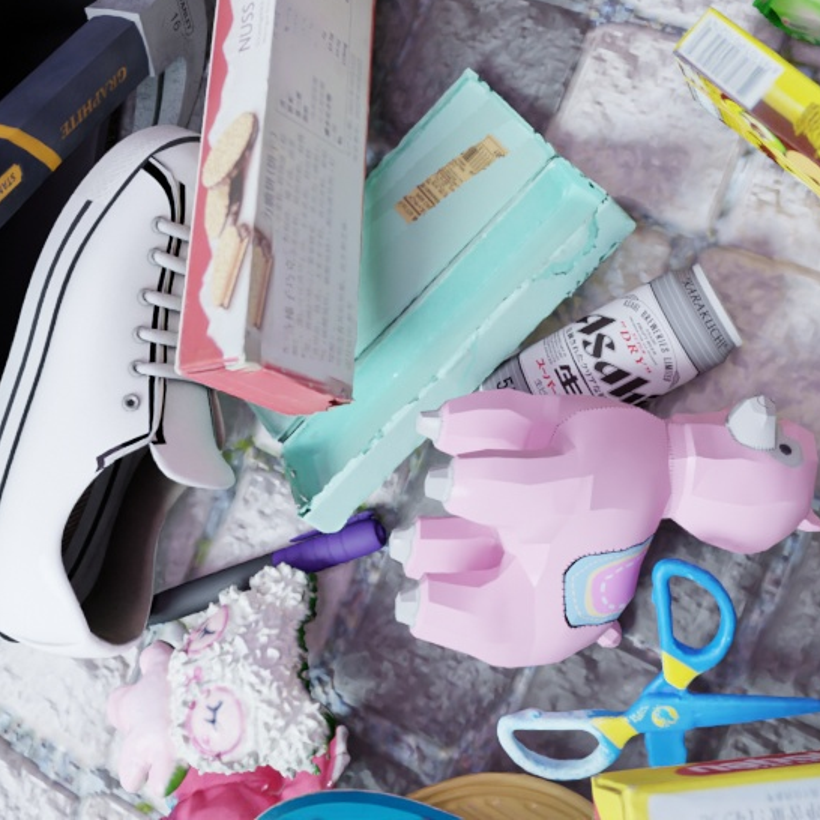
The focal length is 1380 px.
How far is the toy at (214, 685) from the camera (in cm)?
58.2
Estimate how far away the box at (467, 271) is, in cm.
61.2
